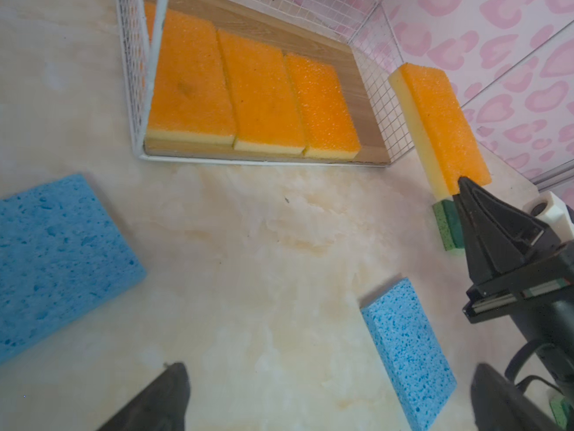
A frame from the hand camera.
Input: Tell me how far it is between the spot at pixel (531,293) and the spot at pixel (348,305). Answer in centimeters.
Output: 15.5
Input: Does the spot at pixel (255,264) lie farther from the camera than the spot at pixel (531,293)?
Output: Yes.
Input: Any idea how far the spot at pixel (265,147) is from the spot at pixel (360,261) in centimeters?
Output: 15.0
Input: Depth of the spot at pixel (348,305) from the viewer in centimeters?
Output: 28.8
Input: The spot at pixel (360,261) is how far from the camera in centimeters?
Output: 31.4
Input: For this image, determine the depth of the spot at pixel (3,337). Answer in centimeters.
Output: 17.1
